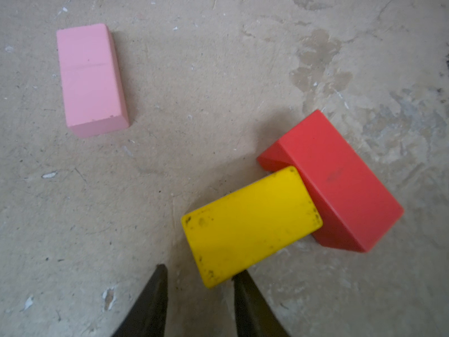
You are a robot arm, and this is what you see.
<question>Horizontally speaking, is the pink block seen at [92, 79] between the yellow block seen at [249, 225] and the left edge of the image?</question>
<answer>Yes.</answer>
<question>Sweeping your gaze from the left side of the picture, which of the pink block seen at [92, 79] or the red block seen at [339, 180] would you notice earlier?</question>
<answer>The pink block.</answer>
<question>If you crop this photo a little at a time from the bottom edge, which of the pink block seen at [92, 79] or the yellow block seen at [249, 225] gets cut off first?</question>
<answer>The yellow block.</answer>
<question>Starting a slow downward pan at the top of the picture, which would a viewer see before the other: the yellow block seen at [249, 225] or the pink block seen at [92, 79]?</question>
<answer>The pink block.</answer>
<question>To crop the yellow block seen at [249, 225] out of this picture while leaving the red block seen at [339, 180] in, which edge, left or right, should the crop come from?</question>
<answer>Left.</answer>
